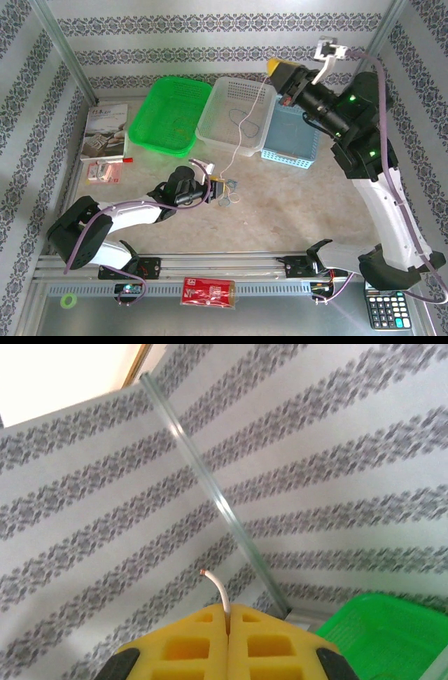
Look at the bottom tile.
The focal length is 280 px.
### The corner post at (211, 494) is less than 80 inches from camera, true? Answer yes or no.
Yes

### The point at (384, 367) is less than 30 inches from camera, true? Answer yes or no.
Yes

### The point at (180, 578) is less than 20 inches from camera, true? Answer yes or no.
No

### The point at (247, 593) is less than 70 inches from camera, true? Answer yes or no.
Yes

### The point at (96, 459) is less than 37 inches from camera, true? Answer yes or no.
Yes

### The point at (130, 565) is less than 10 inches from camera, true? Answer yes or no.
No

